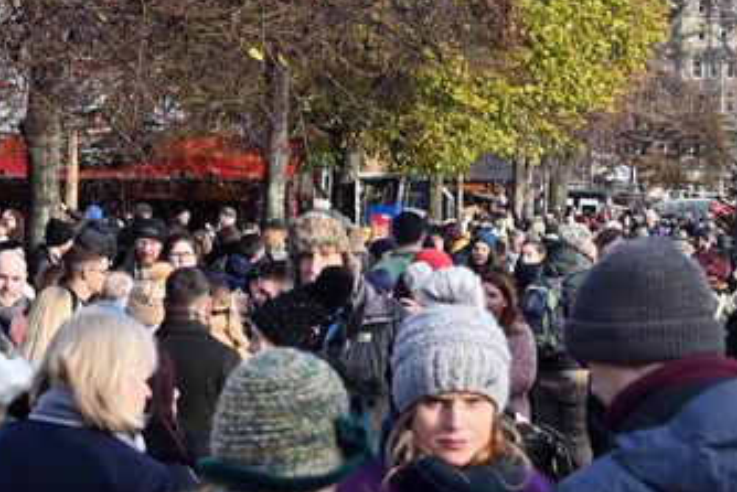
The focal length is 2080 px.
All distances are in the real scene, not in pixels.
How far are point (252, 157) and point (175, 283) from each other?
3204cm

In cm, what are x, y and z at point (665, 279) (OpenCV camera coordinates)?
(56, 6, 392)

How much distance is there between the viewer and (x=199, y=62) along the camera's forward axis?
20241mm

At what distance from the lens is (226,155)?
36999mm

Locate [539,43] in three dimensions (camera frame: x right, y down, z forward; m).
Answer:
(3.12, -3.71, 38.09)

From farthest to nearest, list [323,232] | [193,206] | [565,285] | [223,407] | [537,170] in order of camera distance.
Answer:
[537,170], [193,206], [565,285], [323,232], [223,407]

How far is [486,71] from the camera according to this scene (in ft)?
102

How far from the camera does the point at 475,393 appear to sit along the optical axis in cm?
519

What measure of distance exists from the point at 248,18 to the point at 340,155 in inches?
736

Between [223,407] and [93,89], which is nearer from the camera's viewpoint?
[223,407]

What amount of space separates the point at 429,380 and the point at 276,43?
44.9 ft

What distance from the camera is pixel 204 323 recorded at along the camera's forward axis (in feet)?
31.1

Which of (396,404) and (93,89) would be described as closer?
(396,404)

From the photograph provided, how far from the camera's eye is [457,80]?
33542mm

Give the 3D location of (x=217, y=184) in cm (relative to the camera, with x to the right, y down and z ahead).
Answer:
(-317, -130, 4354)

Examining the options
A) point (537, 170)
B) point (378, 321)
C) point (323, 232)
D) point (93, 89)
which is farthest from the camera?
point (537, 170)

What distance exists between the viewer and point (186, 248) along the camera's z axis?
1328 cm

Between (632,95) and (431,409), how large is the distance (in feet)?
212

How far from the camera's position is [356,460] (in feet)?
12.6

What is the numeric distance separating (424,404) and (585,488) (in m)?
1.58

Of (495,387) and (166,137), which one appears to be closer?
(495,387)

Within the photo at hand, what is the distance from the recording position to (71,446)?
16.5ft

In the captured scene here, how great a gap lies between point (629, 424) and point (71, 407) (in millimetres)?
1774
